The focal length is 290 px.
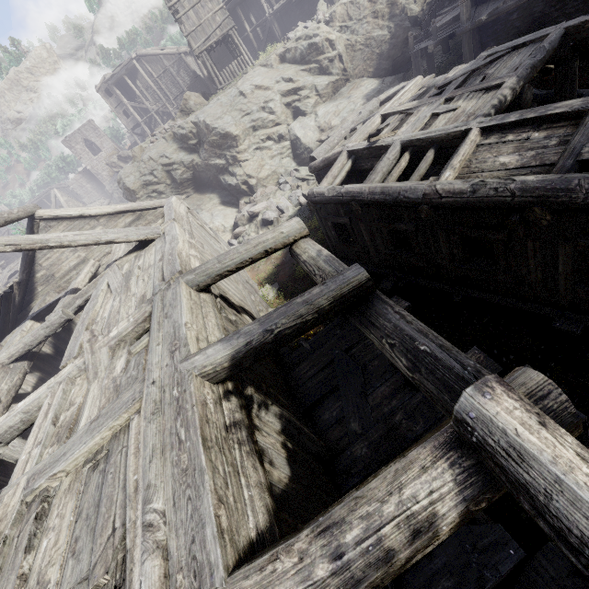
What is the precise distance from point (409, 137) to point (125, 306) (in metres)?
8.55

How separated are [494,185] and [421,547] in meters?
5.95

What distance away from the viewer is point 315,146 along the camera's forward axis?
722 inches

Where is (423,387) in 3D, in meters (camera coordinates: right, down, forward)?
(1.21, 0.87, 2.76)

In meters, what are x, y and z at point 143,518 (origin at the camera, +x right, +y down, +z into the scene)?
(-1.14, 1.68, 2.21)

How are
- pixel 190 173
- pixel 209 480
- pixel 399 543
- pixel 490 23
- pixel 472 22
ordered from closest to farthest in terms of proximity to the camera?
pixel 399 543 < pixel 209 480 < pixel 472 22 < pixel 490 23 < pixel 190 173

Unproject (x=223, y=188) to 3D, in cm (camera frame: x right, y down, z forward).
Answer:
(-510, -760, 2105)

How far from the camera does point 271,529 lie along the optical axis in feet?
7.43

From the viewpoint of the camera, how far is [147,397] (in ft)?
10.6

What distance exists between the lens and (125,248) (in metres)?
10.5

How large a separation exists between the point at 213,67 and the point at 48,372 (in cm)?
2467

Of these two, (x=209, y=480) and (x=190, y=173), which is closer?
(x=209, y=480)

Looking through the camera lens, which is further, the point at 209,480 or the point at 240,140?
the point at 240,140

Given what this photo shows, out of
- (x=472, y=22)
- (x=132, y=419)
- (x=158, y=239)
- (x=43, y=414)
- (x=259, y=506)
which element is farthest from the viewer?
(x=472, y=22)

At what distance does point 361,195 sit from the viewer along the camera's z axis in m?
8.03

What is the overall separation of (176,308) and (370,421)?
3.63 m

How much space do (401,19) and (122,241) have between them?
24.4m

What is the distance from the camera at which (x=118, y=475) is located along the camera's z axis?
2918mm

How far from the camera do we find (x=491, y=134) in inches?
260

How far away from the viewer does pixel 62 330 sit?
13727mm

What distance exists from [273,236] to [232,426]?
11.1 ft

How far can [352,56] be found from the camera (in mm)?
20688

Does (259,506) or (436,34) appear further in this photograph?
(436,34)
